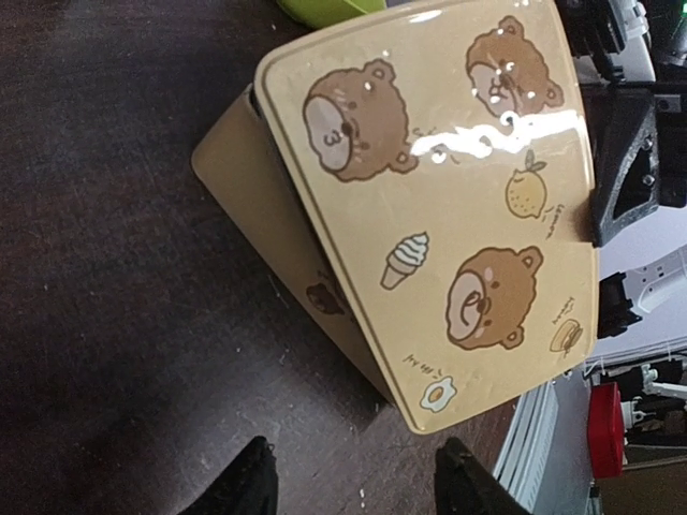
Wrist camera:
Query: Find the depth of the tin lid located at (429, 205).
A) 0.341 meters
B) 0.125 meters
C) 0.206 meters
Result: B
Query: Can you measure the tin lid located at (429, 205) to pixel (603, 223)?
A) 0.715 meters
B) 0.344 meters
C) 0.165 meters
D) 0.080 meters
Result: D
Query: Tell me the distance between the camera and pixel (492, 422).
A) 0.297 meters
B) 0.147 meters
Result: A
Query: Pixel (240, 21) closer than 0.1 meters to the lens?
A) No
B) Yes
Result: A
Query: Give the depth of pixel (603, 223) relative to the camera.
A) 0.033 meters
B) 0.128 meters
C) 0.065 meters
Result: B
Query: Distance from camera to pixel (248, 44): does it exceed 0.1 meters?
A) No
B) Yes
Result: B
Query: Which is farther from the spot the photo was taken from, pixel (184, 401) or pixel (525, 470)?
A) pixel (525, 470)
B) pixel (184, 401)
Result: A
